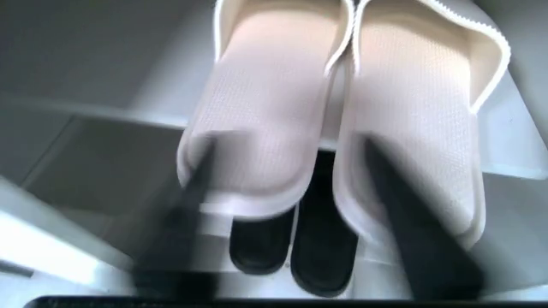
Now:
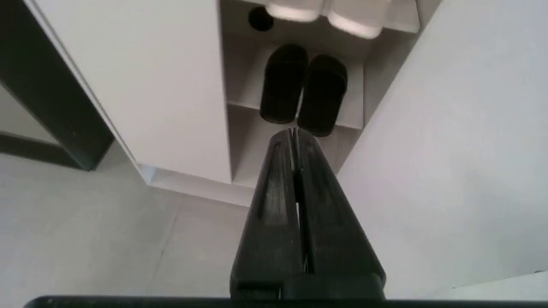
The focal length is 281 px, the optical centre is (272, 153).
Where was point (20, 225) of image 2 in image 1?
out of view
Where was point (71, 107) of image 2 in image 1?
out of view
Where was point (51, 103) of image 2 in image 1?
out of view
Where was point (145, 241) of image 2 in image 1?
out of view
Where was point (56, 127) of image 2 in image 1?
out of view
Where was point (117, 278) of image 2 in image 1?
out of view
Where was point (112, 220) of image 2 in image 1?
out of view
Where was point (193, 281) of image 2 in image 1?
out of view
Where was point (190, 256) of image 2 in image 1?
out of view
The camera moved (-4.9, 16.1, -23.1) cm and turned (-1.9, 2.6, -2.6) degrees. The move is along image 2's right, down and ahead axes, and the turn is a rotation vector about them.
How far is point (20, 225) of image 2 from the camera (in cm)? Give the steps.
In image 1: out of view, so can't triangulate
Depth: about 86.0 cm
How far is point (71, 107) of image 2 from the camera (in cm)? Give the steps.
In image 1: out of view, so can't triangulate
Depth: about 76.5 cm
